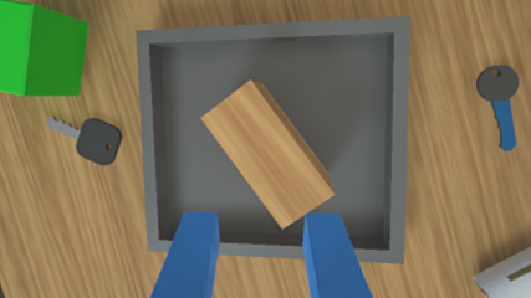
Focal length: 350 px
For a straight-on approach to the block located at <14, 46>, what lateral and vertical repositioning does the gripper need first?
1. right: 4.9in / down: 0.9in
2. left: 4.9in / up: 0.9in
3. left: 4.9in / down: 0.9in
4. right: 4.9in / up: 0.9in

2.

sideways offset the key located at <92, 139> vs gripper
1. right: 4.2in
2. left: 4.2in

2.

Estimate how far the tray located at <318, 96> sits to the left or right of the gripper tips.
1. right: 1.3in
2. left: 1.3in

1.

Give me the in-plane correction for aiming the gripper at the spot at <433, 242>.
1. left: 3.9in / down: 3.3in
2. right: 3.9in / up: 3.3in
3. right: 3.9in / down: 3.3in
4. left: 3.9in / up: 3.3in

3.

